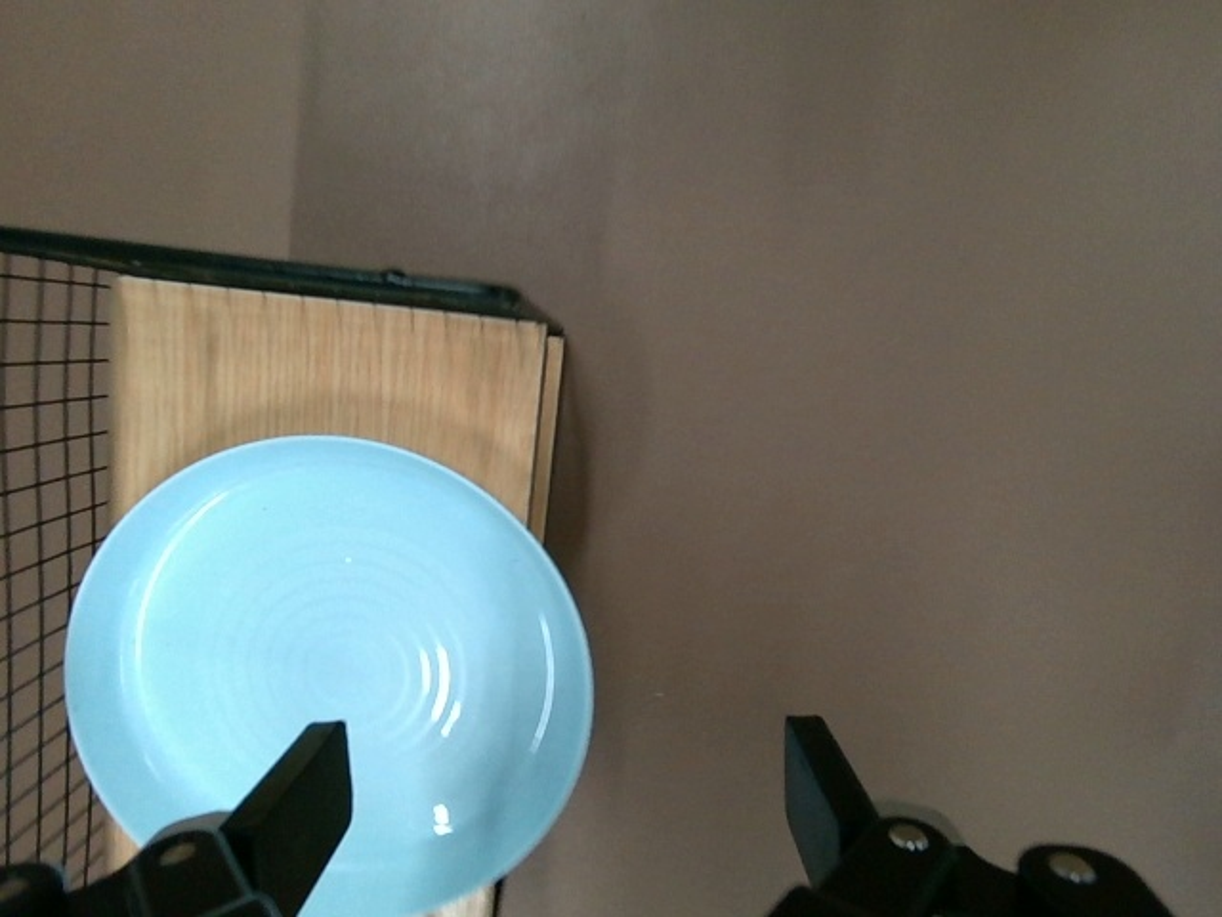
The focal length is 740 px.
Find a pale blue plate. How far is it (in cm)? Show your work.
Location: (327, 660)
Edge pixels: (87, 568), (577, 779)
Size in pixels = sqrt((577 - 87)**2 + (779 - 568)**2) = 533 px
Real size ~ 18.2 cm
Distance = focal length * real size / size in pixels = 740 * 18.2 / 533 = 25.3 cm
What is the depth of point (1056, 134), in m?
0.410
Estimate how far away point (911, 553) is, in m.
0.449
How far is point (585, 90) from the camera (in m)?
0.399
